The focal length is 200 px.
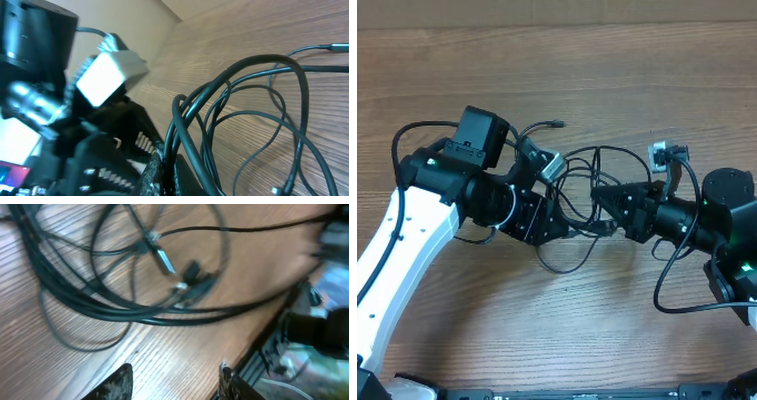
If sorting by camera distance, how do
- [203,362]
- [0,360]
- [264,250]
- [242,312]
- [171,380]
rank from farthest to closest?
[264,250]
[242,312]
[203,362]
[171,380]
[0,360]

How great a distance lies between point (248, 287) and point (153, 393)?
0.257 m

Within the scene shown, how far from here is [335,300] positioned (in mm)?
940

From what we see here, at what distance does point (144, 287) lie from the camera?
0.269 meters

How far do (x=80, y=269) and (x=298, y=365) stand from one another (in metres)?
1.578

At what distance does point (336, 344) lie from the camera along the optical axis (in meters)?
0.306

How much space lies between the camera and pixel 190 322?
0.314m

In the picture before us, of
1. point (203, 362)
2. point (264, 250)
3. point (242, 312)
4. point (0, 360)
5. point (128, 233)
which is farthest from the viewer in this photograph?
point (264, 250)

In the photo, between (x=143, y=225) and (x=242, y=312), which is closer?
(x=143, y=225)

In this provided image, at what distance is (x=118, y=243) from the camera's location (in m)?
0.247

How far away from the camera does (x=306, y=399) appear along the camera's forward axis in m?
1.214

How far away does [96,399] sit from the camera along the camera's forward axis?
0.061m

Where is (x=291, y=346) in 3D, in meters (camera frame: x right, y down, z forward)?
(0.240, 0.091, 0.399)

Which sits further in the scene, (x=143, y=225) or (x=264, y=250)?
(x=264, y=250)

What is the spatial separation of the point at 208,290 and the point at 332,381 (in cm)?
135.3

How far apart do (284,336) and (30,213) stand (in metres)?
0.449

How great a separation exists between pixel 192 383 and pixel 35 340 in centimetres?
22.9

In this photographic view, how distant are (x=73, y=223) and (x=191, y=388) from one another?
28.6 centimetres

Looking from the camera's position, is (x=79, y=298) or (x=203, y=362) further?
(x=203, y=362)

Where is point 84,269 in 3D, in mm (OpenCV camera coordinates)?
(-103, -38, 228)

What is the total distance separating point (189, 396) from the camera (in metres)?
0.322

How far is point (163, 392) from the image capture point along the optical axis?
29.4 centimetres

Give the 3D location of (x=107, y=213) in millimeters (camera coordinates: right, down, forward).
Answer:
(-80, -105, 238)
